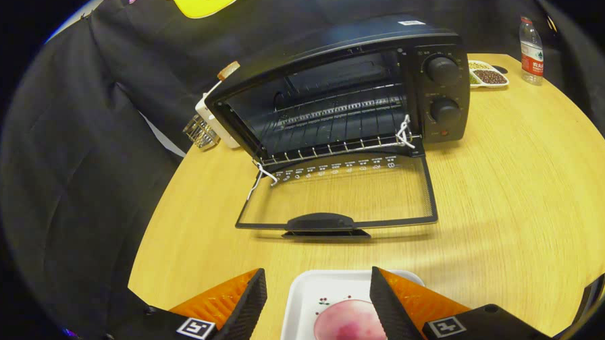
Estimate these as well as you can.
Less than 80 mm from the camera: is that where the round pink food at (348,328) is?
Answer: No
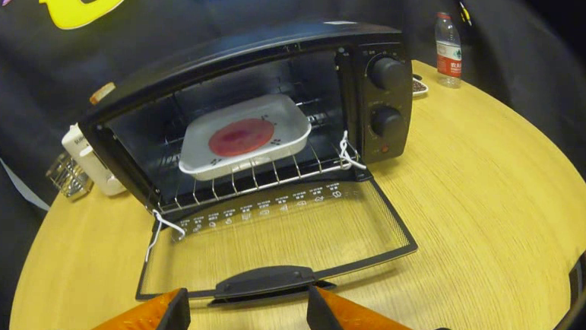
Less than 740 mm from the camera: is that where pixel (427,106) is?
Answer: Yes
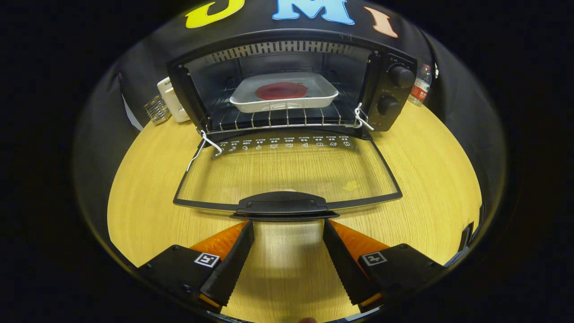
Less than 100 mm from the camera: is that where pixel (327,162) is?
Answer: No
